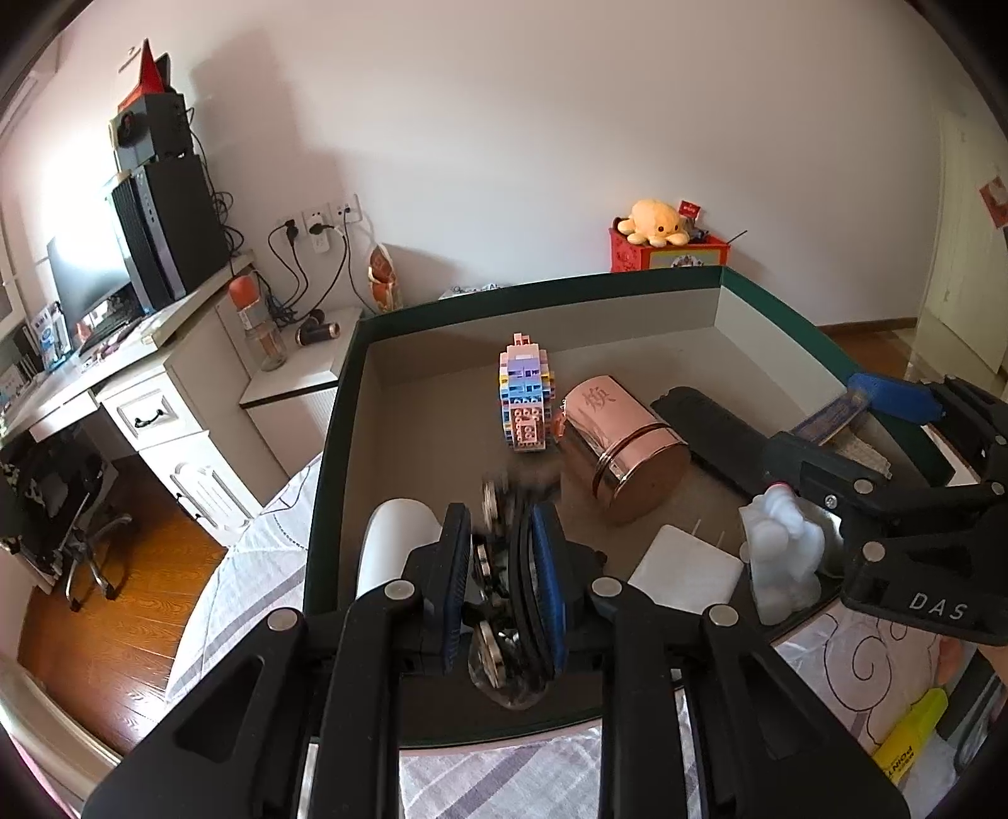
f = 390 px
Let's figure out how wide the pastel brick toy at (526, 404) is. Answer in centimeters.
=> 2.5 cm
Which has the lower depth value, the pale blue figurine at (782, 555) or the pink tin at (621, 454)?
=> the pale blue figurine
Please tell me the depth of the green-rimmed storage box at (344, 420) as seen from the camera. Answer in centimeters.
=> 17.5 cm
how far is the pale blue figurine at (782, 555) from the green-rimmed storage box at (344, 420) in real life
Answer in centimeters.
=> 18.7 cm
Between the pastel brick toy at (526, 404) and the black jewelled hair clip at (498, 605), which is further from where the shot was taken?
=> the pastel brick toy
